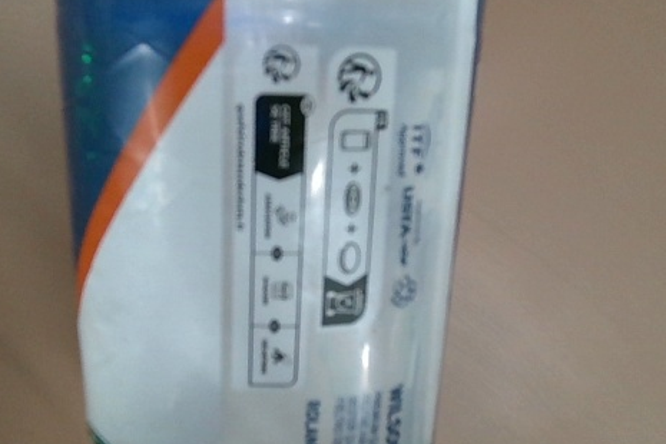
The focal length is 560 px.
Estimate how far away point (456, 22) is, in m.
0.087
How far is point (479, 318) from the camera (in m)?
0.320
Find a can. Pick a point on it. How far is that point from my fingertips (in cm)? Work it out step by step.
Where the fingertips would meet: at (277, 414), depth ~ 16.4 cm
Can: at (268, 25), depth ~ 7.7 cm
Forward = object depth - fingertip depth = 7.7 - 16.4 = -8.7 cm
Right of the fingertips ~ 0.4 cm
Down from the fingertips ~ -8.6 cm
Total distance = sqrt(forward**2 + right**2 + down**2) = sqrt((-8.7)**2 + 0.4**2 + (-8.6)**2) = 12.2 cm
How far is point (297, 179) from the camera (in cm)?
8.1
